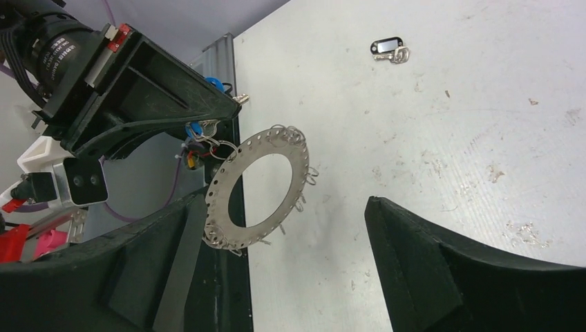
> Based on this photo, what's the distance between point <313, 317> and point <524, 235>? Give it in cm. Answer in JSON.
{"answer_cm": 25.4}
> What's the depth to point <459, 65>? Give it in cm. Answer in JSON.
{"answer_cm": 40.1}
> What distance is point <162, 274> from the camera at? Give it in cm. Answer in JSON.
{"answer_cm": 10.1}
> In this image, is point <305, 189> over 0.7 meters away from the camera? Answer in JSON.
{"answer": false}
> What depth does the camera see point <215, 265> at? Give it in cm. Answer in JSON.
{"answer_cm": 49.0}
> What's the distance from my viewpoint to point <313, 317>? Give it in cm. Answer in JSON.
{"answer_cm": 37.9}
